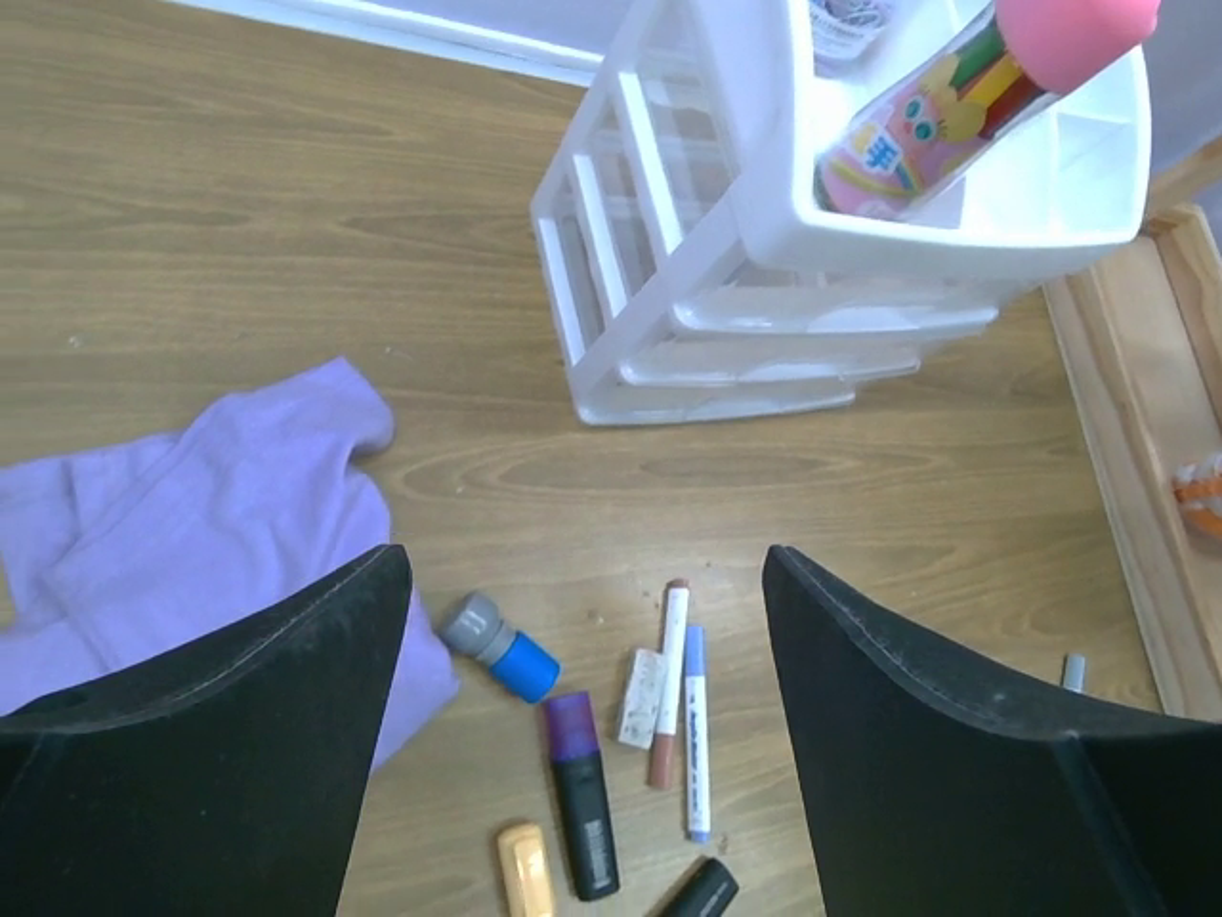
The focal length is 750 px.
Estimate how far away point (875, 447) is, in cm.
58.1
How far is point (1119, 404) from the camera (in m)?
0.668
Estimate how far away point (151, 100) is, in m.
0.433
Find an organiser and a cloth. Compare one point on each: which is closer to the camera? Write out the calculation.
Organiser: at (631, 251), depth ≈ 41.8 cm
Cloth: at (174, 537), depth ≈ 35.0 cm
Compare the depths: 35.0 < 41.8
Answer: cloth
